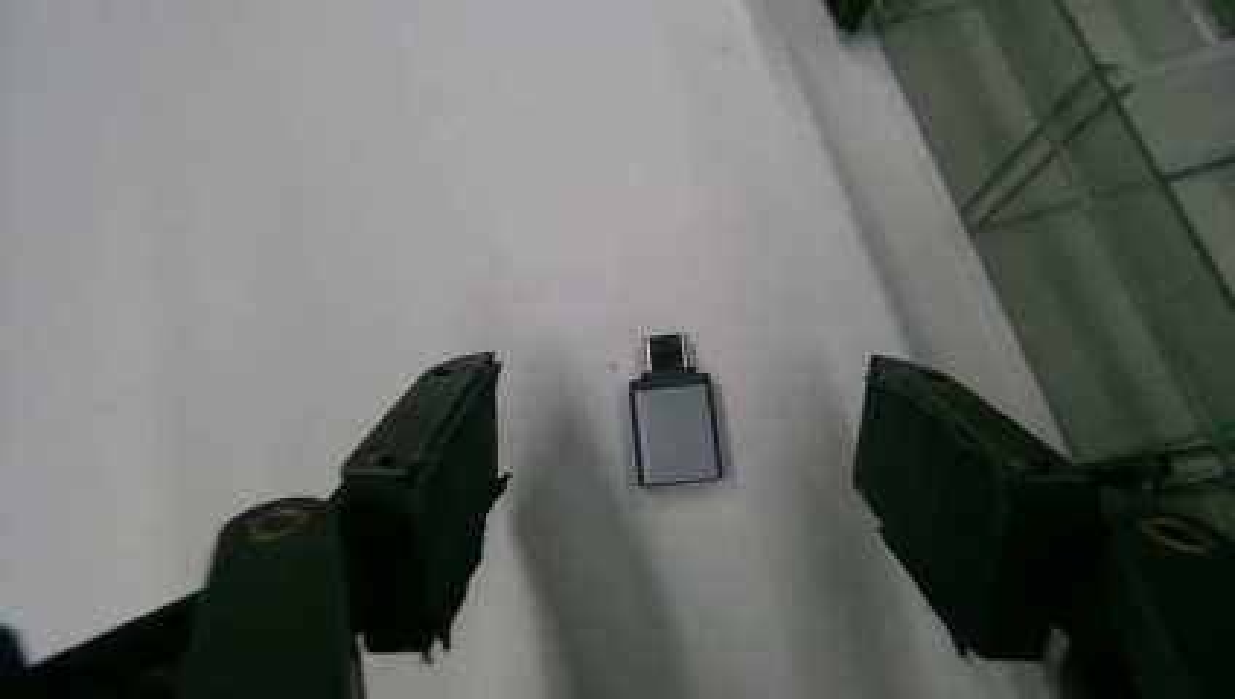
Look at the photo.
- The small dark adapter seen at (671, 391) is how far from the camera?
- 10.9 cm.
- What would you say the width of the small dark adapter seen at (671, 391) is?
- 1.3 cm.
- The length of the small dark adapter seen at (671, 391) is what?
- 2.7 cm.
